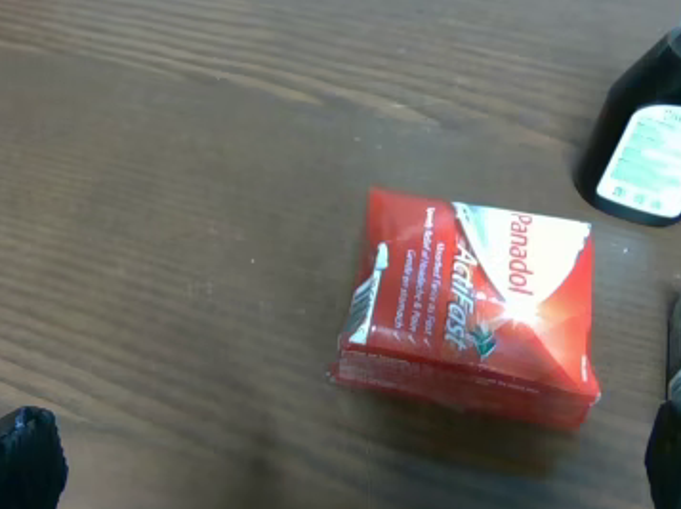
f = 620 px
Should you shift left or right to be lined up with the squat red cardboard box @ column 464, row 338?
right
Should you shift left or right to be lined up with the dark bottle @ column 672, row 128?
right
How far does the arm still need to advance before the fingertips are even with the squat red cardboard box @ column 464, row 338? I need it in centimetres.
9.2 centimetres
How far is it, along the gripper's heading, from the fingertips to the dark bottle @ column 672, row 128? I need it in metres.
0.152 metres
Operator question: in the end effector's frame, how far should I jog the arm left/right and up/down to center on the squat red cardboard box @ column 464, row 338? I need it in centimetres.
right by 4.0 centimetres, down by 5.1 centimetres
